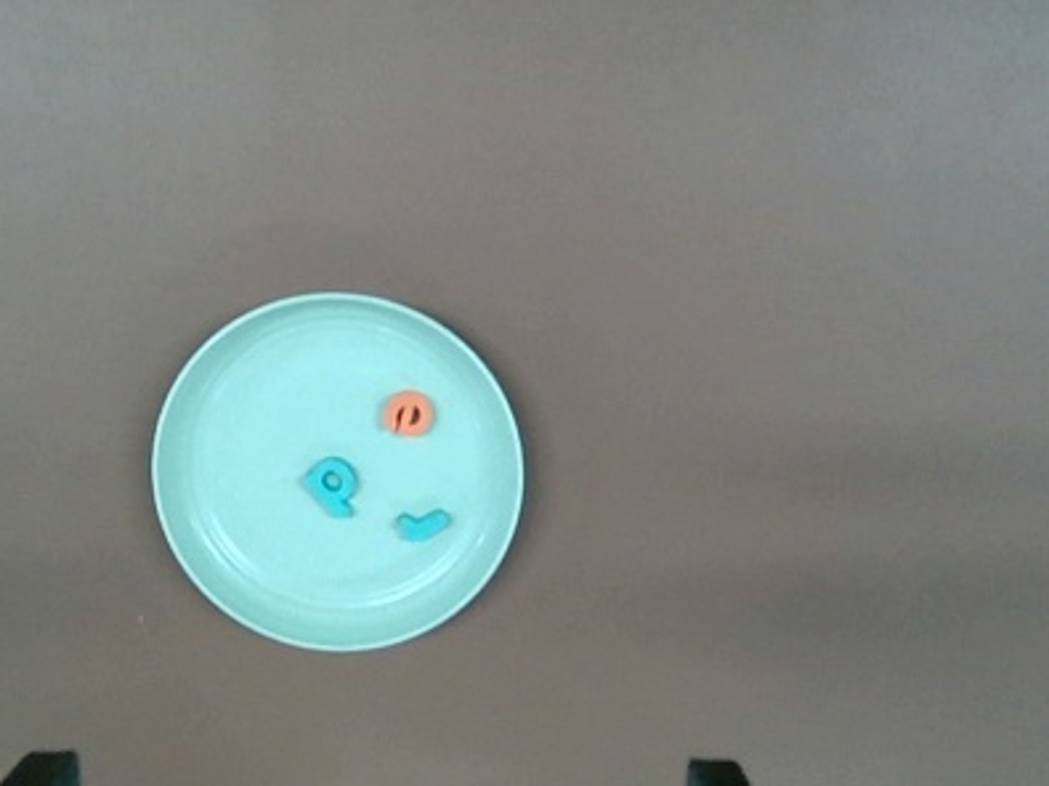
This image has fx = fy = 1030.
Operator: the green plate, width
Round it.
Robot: 20 cm.
